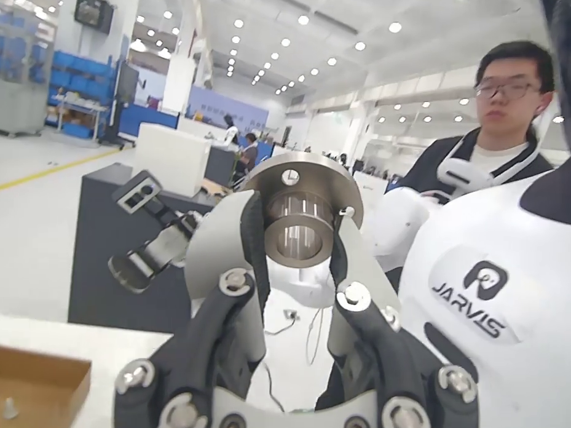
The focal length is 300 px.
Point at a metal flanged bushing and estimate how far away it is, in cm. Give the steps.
Position in the image: (305, 189)
Endpoints: (289, 153), (325, 259)
Span in the image = sqrt((325 - 289)**2 + (259 - 153)**2) = 112 px
Real span ~ 4.9 cm
Distance from the camera = focal length * real span / span in the image = 300 * 4.9 / 112 = 13.1 cm
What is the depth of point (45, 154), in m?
4.155
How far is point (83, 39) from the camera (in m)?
5.103
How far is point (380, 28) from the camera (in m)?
6.003
